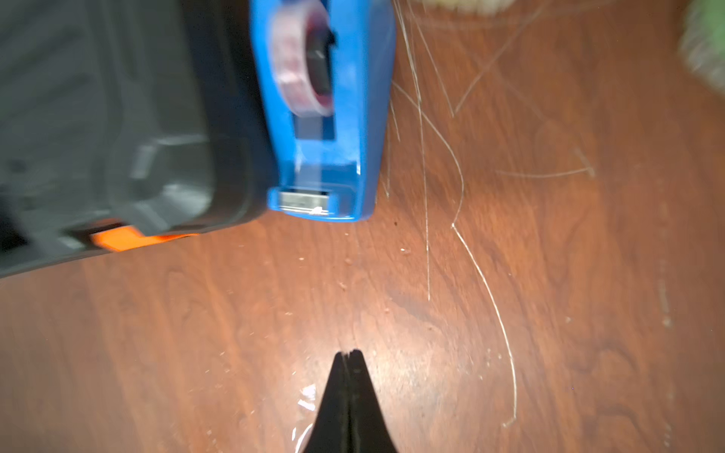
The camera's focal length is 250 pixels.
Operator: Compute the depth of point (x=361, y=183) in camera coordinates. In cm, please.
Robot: 12.6 cm.
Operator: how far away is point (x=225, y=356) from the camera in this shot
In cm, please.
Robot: 20.3 cm.
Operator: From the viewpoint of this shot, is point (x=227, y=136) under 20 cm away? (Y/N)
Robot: Y.
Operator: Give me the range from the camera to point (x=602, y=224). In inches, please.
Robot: 4.9 in.
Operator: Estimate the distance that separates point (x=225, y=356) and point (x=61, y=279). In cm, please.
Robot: 19.8 cm.
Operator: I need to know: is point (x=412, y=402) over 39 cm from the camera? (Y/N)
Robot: N.
